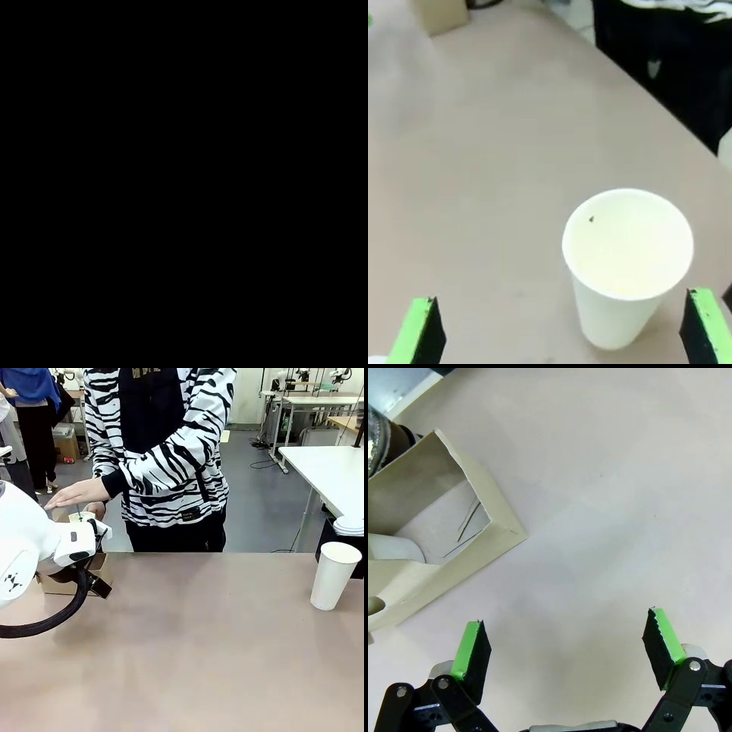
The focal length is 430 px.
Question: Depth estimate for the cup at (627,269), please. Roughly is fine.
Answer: 36 cm

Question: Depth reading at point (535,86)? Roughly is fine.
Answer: 64 cm

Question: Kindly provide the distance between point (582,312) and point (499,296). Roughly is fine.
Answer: 12 cm

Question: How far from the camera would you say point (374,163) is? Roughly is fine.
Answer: 56 cm

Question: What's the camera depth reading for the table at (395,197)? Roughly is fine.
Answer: 53 cm

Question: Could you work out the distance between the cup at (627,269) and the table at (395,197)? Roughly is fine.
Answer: 31 cm

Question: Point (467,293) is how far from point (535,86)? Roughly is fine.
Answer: 33 cm

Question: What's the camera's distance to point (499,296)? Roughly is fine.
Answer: 44 cm

